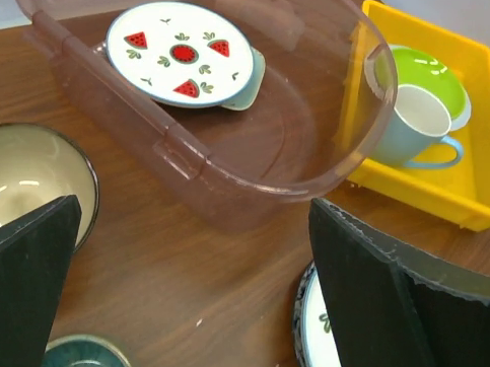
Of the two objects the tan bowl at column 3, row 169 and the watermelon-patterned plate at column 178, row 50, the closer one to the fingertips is the tan bowl.
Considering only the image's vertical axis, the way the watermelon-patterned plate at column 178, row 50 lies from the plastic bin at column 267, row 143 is up.
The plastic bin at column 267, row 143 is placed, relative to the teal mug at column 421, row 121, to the left in this shot.
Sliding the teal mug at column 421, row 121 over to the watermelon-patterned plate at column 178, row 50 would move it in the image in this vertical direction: up.
